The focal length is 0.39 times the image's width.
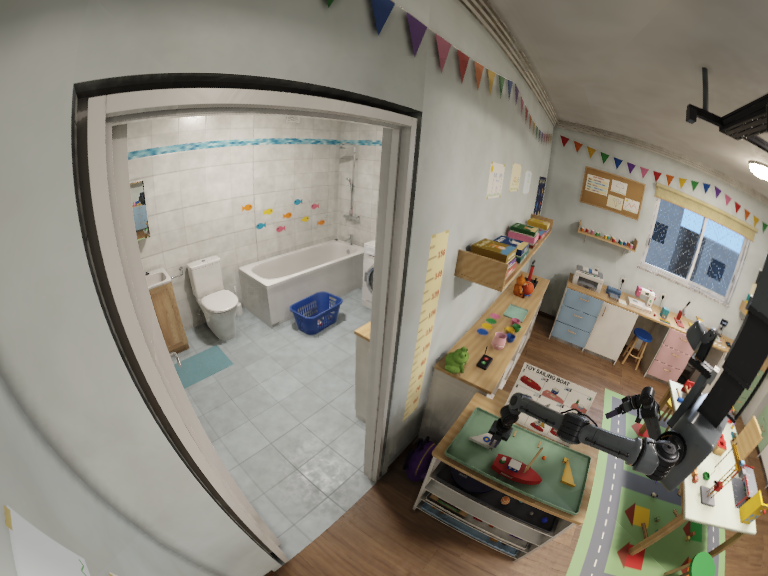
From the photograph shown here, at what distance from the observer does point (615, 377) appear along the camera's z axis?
261.8 centimetres

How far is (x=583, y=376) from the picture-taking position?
2673mm

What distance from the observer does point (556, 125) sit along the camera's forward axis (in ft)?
9.529

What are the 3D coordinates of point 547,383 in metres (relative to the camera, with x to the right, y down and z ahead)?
(0.809, 0.473, 1.260)

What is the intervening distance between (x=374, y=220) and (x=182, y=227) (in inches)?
96.55

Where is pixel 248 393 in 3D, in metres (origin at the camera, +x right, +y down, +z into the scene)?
(-1.177, 0.917, 2.279)

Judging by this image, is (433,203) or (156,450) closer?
(156,450)

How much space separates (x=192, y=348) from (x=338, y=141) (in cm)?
331.8

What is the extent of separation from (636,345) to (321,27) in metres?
4.624

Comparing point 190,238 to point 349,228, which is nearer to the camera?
point 190,238

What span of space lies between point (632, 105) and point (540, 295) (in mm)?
1958

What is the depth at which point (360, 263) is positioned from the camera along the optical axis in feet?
13.411

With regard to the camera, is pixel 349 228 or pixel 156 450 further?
pixel 349 228

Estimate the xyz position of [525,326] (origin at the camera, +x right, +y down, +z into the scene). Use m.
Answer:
(1.084, 0.295, 2.080)

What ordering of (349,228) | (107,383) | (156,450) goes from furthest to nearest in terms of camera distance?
(349,228)
(156,450)
(107,383)

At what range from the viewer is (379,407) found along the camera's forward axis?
4.413 feet

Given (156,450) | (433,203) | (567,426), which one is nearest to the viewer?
(156,450)

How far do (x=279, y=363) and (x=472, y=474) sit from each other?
2.149 m

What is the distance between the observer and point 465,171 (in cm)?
120.1

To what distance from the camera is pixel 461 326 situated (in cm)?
188.0

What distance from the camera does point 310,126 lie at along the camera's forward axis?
340.9cm

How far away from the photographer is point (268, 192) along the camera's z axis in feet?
10.863

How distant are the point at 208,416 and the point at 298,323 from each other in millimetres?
1442
